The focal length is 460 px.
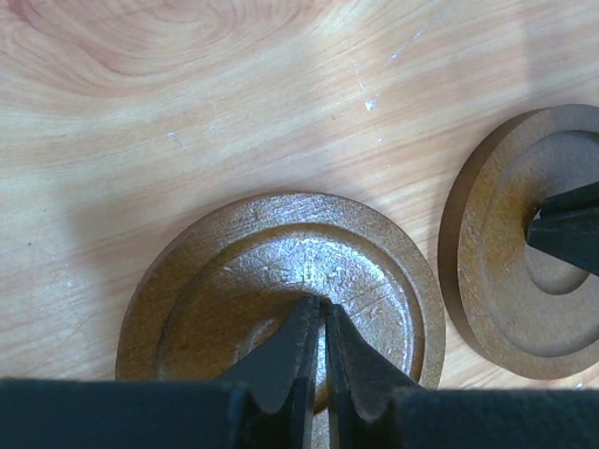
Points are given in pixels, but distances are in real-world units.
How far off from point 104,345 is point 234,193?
59 millimetres

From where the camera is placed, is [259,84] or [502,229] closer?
[259,84]

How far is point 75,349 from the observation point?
0.132 metres

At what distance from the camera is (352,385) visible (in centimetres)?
7.6

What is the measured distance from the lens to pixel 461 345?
177 millimetres

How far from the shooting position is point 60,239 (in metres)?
0.129

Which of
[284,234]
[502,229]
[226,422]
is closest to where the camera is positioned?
[226,422]

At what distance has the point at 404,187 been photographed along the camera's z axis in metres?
0.161

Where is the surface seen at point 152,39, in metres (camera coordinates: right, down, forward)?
(-0.041, -0.051, 0.131)

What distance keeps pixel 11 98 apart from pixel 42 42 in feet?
0.055

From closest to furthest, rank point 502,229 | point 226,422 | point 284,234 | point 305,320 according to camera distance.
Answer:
point 226,422 < point 305,320 < point 284,234 < point 502,229

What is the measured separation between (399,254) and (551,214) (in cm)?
6.4

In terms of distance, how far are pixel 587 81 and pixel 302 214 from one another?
5.38 inches

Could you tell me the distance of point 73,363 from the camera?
13.2 cm

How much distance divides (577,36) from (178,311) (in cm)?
18.2

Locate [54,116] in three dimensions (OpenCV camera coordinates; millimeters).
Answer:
(-65, -29, 125)

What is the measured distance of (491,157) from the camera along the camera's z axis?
0.160 metres

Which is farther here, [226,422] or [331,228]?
[331,228]

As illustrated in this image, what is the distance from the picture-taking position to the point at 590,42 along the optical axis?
0.594 ft

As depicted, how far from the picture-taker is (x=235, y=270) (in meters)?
0.135

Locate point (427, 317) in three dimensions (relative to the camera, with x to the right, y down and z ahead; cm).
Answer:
(4.5, 3.3, 15.7)

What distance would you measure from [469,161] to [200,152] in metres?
0.095

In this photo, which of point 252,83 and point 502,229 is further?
point 502,229
